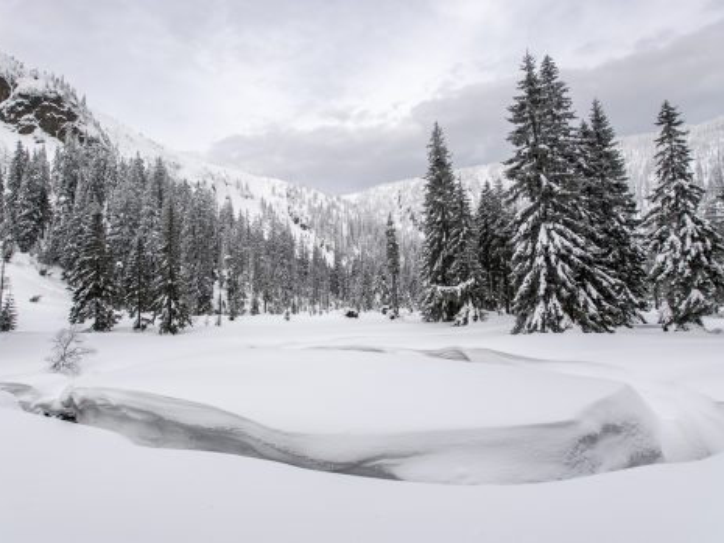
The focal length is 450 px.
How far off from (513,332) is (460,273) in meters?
10.1

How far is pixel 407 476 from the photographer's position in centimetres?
690

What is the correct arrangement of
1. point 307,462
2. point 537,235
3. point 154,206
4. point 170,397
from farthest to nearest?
point 154,206
point 537,235
point 170,397
point 307,462

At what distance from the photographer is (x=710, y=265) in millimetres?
22844

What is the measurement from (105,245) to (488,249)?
34662 millimetres

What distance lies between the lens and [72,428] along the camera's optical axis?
29.4ft

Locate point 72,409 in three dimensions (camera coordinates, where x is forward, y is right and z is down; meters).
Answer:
(10.39, -6.91, 3.30)

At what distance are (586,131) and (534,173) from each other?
27.3 ft

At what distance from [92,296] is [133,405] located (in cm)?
3501

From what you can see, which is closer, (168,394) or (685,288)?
(168,394)

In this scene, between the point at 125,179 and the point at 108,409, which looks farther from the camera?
the point at 125,179

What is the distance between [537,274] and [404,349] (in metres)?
7.49

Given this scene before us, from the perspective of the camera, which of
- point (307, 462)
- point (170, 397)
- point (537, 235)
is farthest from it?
point (537, 235)

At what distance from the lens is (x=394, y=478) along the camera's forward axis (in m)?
6.96

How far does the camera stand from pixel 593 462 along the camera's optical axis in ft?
24.4

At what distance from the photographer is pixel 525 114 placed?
929 inches

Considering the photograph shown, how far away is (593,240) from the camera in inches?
1007

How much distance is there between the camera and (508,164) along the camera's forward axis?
78.7 feet

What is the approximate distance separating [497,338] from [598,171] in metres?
12.9

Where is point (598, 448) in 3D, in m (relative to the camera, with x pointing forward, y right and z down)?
(7.69, 4.00, 3.01)

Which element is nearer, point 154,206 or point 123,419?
point 123,419

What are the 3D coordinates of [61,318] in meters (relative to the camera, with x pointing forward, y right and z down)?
(49.57, -34.27, 5.31)

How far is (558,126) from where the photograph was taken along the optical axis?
77.3 ft
